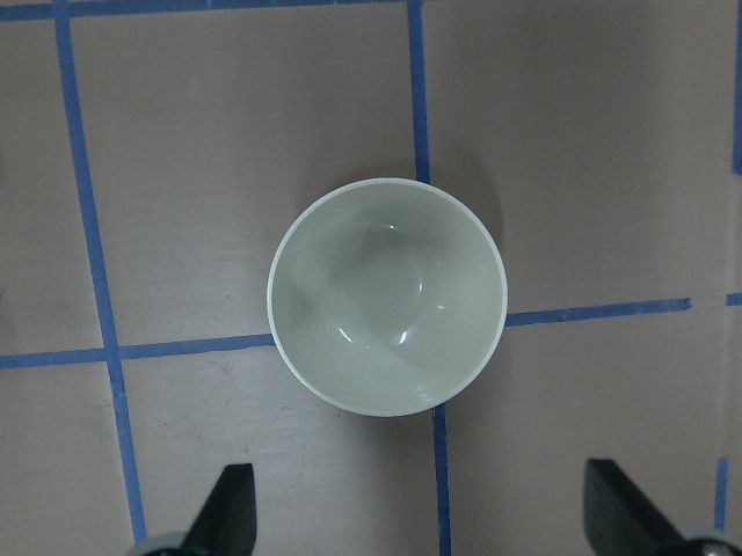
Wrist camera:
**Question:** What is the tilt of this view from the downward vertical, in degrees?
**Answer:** 10

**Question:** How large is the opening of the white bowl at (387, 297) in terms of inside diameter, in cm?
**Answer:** 14

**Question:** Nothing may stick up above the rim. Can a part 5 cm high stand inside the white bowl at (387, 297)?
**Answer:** Yes.

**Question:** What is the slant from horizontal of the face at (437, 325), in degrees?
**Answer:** 59

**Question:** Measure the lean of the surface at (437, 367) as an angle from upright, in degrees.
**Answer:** 17

